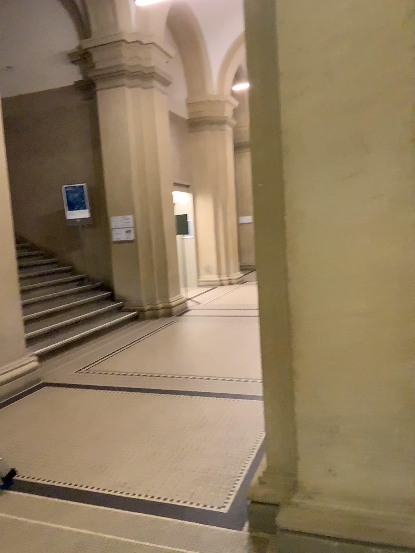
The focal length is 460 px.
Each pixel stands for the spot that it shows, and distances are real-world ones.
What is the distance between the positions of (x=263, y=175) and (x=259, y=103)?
337 mm

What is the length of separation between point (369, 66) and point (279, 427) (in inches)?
65.5

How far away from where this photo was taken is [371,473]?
1.98m

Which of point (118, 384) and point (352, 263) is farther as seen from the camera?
point (118, 384)

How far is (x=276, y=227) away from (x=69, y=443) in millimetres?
2308

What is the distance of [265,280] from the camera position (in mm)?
2203

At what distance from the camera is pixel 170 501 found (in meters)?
2.56

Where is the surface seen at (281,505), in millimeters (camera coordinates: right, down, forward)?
(351, 1113, 2219)

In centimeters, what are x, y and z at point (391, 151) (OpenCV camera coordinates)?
(72, -49, 180)

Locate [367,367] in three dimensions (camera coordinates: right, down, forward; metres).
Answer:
(0.67, 0.39, 1.93)

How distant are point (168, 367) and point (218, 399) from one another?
1.06 meters

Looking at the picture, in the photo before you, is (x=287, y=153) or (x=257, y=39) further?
(x=257, y=39)

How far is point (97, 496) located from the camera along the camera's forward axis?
8.59 feet

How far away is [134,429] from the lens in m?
3.51

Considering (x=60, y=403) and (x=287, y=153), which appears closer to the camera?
(x=287, y=153)

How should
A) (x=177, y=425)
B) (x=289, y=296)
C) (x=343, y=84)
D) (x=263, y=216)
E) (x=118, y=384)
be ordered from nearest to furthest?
(x=343, y=84) → (x=289, y=296) → (x=263, y=216) → (x=177, y=425) → (x=118, y=384)

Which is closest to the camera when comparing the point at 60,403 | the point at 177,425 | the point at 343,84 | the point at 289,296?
the point at 343,84

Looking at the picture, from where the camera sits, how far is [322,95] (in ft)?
6.12

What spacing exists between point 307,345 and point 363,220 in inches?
22.9

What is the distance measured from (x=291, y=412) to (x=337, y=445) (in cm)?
29

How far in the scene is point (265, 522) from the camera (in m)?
2.27

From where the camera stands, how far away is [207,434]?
336 cm

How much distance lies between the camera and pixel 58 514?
251 cm
